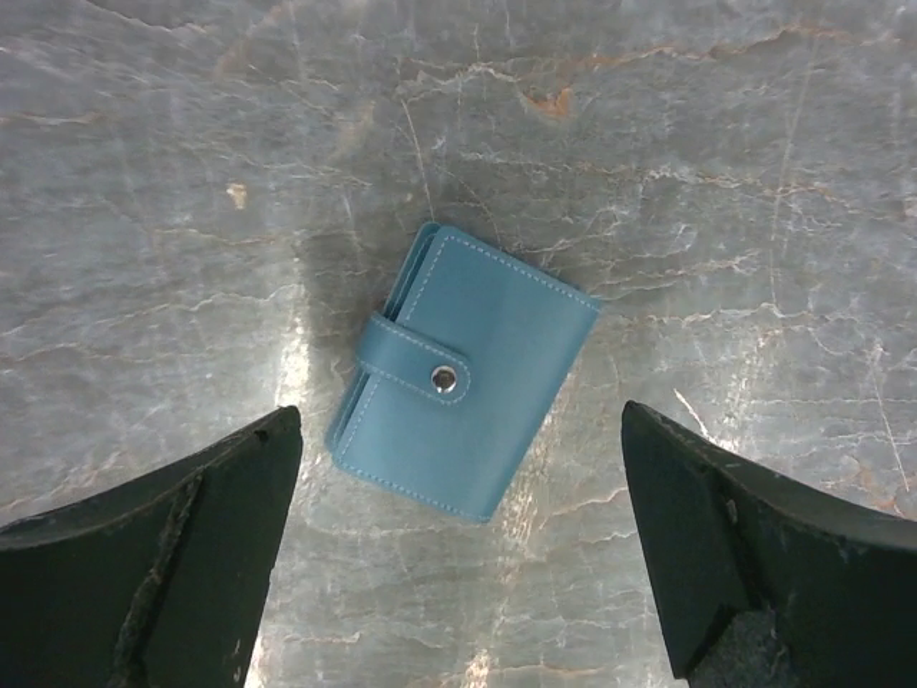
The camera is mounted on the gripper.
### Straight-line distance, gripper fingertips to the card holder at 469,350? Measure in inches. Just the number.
2.7

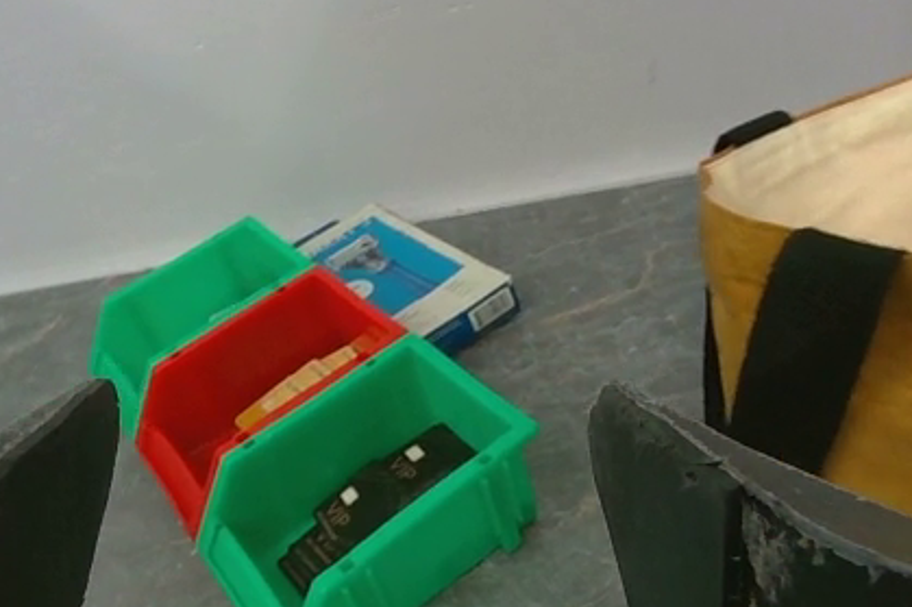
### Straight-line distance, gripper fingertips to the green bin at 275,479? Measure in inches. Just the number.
14.8

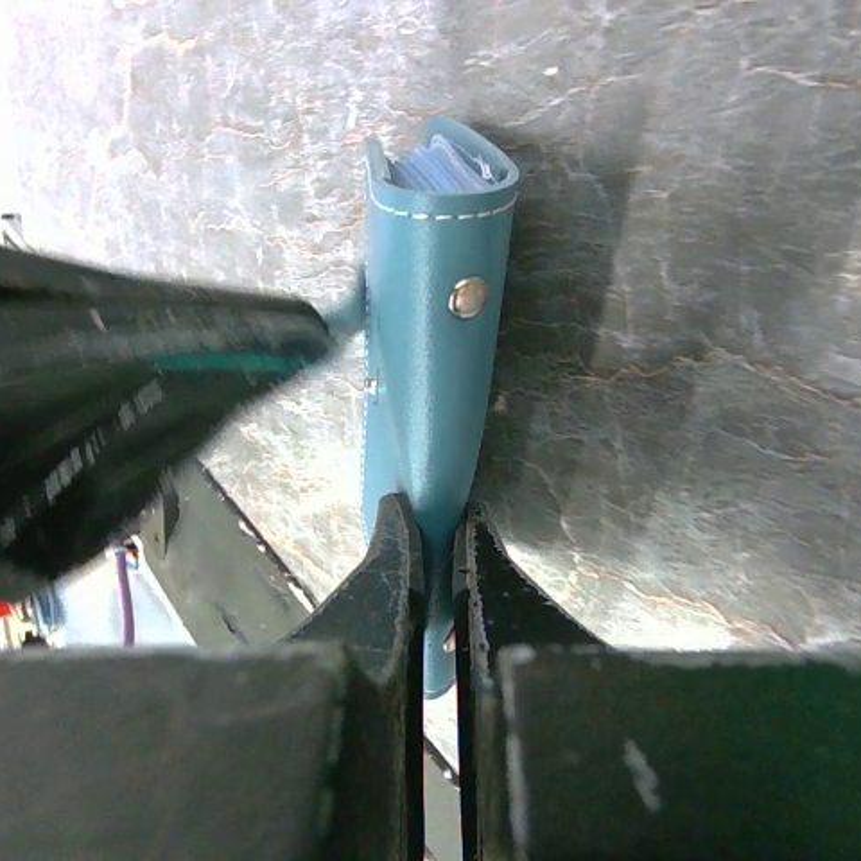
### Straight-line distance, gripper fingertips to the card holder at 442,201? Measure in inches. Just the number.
2.8

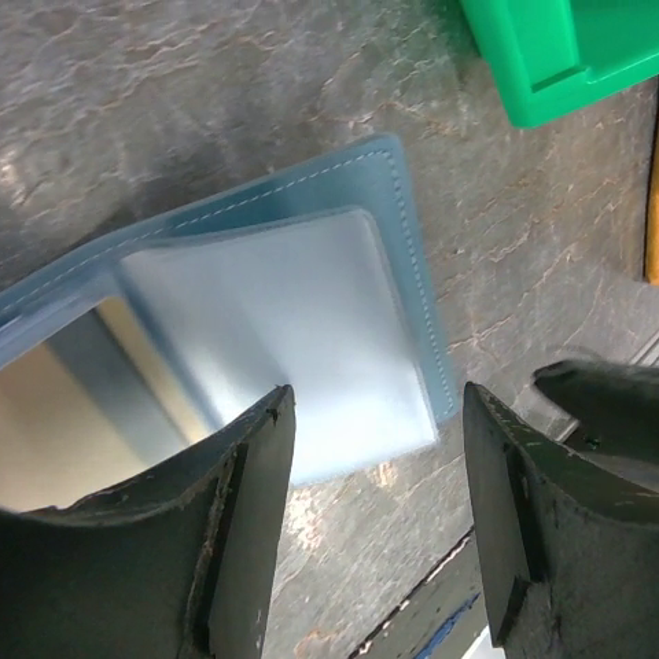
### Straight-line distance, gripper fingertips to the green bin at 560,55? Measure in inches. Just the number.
5.1

